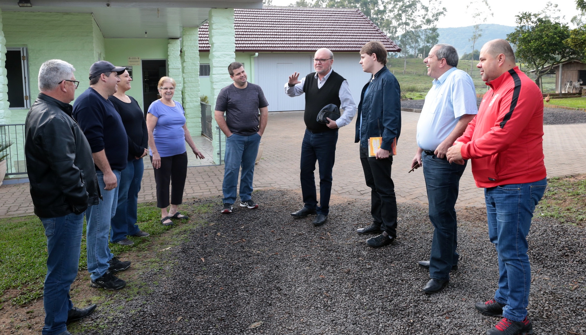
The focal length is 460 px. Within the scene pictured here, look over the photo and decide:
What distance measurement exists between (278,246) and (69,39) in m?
9.07

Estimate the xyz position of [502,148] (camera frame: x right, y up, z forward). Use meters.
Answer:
(1.45, 0.13, 3.20)

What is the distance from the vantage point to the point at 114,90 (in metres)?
4.36

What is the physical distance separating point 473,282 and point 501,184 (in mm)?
1234

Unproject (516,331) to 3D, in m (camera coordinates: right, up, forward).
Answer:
(1.56, -1.14, 3.23)

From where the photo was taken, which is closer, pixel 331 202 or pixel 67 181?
pixel 67 181

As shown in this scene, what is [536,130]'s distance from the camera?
128 inches

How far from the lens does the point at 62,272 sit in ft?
11.0

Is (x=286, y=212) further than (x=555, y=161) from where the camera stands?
No

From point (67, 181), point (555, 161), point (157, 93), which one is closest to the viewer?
point (67, 181)

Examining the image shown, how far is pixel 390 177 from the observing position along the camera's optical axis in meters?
5.11

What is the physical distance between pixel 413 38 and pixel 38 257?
81863mm

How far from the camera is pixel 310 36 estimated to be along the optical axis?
26.2 metres

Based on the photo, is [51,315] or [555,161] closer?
[51,315]

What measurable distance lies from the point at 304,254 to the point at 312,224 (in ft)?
3.38

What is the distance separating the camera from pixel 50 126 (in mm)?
3131

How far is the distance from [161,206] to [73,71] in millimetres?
2955

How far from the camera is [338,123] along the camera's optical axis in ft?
18.7

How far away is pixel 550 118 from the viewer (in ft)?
63.5

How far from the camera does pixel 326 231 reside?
579 centimetres

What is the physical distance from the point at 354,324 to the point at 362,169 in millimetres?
6763

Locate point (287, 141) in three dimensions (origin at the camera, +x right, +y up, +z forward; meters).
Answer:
(-0.18, 0.81, 14.62)

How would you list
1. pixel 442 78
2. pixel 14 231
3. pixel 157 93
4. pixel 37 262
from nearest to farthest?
1. pixel 442 78
2. pixel 37 262
3. pixel 14 231
4. pixel 157 93
